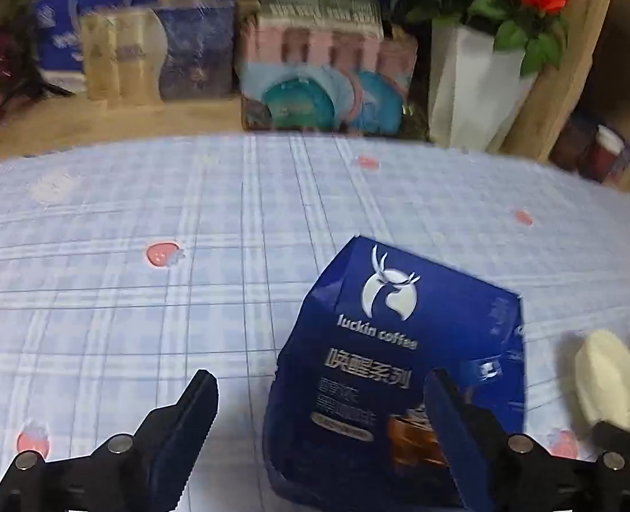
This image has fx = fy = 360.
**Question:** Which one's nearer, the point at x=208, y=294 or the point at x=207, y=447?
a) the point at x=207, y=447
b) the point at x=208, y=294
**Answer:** a

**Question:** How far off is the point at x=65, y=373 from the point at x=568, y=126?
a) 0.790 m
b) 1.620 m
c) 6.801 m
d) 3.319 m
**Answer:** a

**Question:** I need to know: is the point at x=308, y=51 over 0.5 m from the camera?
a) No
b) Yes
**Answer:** a

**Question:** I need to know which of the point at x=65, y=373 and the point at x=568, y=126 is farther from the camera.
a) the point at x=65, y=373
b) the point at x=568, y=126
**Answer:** b

